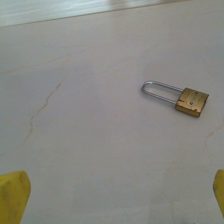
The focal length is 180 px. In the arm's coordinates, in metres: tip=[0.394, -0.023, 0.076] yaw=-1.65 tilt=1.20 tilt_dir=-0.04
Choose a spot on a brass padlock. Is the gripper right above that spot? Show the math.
Brass padlock: at (192, 102)
Spot straight below the gripper: (128, 213)
Error right in the image: about 0.070 m
Error up in the image: about 0.098 m
Image right, in the arm's axes = (cos(yaw), sin(yaw)) = (cos(-1.65), sin(-1.65)) = (-0.079, -0.997)
Image up, in the arm's axes = (-sin(yaw), cos(yaw)) = (0.997, -0.079)
Move = error right * image right + error up * image up = 0.070 * (-0.079, -0.997) + 0.098 * (0.997, -0.079) = (0.092, -0.078) m
New position = tip + move = (0.394, -0.023) + (0.092, -0.078) = (0.486, -0.101) m
Length of the move = sqrt(0.092^2 + (-0.078)^2) = 0.121 m
Lined up (within 0.02 m)? 0.121 >= 0.02, so no
